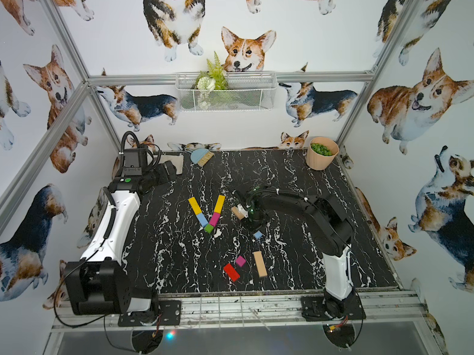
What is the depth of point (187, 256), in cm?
87.6
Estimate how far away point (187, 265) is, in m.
0.860
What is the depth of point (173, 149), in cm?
126.5
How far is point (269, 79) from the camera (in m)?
0.941
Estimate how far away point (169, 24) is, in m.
0.809
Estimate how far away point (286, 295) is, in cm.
79.9
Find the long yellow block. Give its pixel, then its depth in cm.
(221, 199), 104.2 cm
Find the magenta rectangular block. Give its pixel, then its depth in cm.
(215, 218), 98.5 cm
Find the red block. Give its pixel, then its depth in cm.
(232, 272), 81.8 cm
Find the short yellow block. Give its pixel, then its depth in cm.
(196, 208), 100.4 cm
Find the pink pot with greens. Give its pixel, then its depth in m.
(321, 151), 1.084 m
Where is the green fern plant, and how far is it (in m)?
(215, 79), 0.835 m
